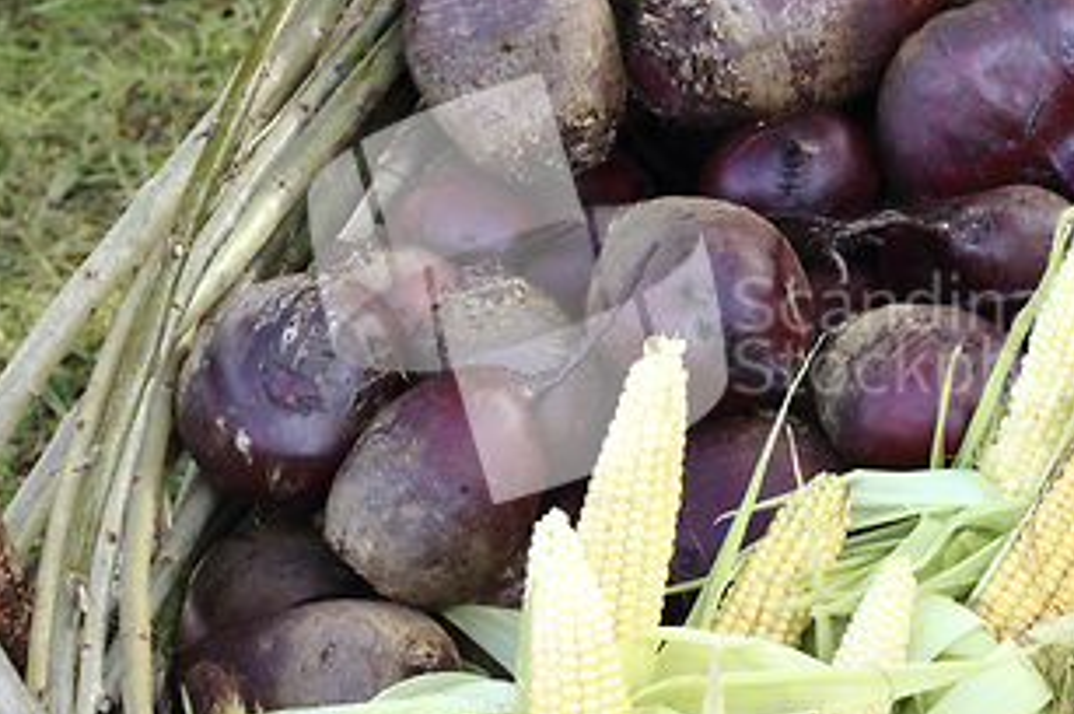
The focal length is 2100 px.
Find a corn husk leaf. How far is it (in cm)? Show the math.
Pixel: (781, 680)
Endpoints: (641, 687), (998, 663)
Size in the image = √((998 − 641)² + (687 − 663)²) = 358 px
Physical size ≈ 12.6 cm
Depth = focal length × physical size ÷ size in the image = 2100 × 12.6 ÷ 358 = 73.9 cm
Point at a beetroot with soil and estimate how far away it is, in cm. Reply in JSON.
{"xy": [1054, 96], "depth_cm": 92.0}
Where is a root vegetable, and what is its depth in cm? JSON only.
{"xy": [512, 36], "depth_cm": 91.7}
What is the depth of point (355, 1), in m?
0.965
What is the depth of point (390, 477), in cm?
82.5
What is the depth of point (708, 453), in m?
0.858
